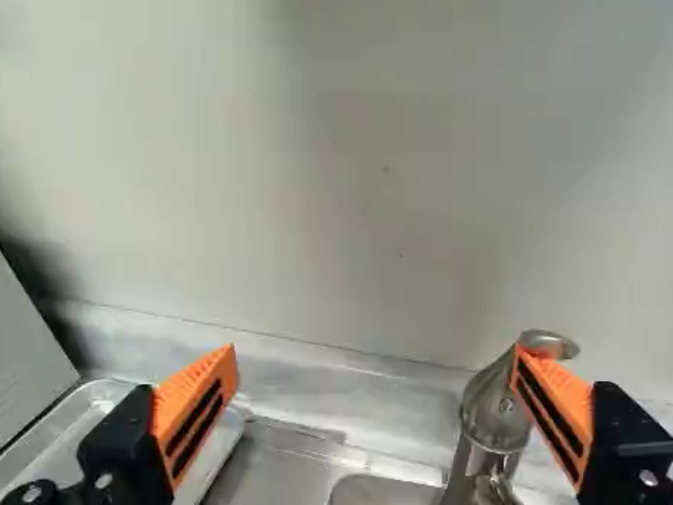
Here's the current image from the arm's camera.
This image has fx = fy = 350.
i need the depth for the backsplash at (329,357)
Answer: About 38.6 cm.
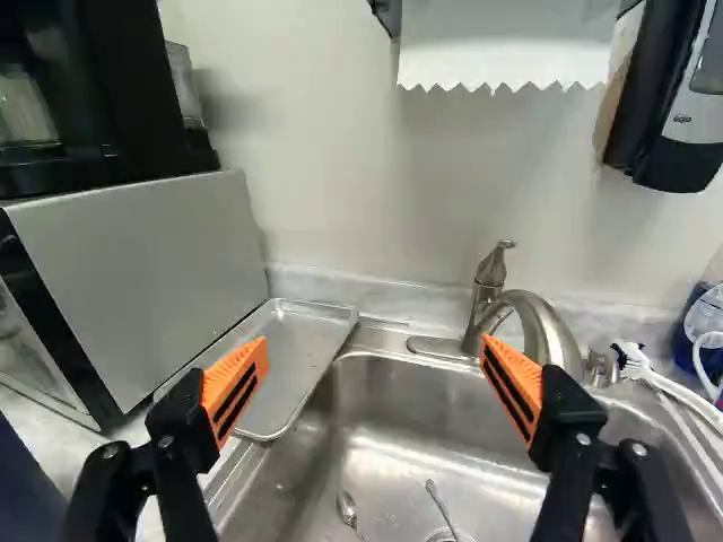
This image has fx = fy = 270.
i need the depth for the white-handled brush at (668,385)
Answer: About 41.2 cm.
